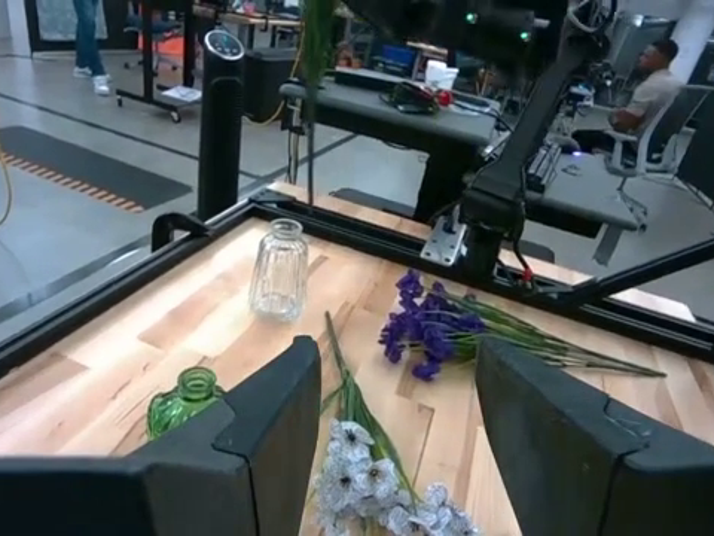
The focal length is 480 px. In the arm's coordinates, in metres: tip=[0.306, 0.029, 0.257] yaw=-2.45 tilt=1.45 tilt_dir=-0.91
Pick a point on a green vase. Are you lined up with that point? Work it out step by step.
Green vase: at (182, 402)
Going straight down, the gripper lands: below the picture
Offset right in the picture ~ -0.098 m
Offset up in the picture ~ 0.177 m
Picture right, in the arm's axes = (cos(yaw), sin(yaw)) = (cos(-2.45), sin(-2.45)) = (-0.770, -0.638)
Picture up, in the arm's axes = (-sin(yaw), cos(yaw)) = (0.638, -0.770)
Move = offset right * picture right + offset up * picture up = -0.098 * (-0.770, -0.638) + 0.177 * (0.638, -0.770) = (0.188, -0.074) m
Goal = tip + move = (0.306, 0.029) + (0.188, -0.074) = (0.494, -0.045) m
Length of the move = sqrt(0.188**2 + (-0.074)**2) = 0.202 m
Lined up (within 0.02 m)? 0.202 >= 0.02, so no
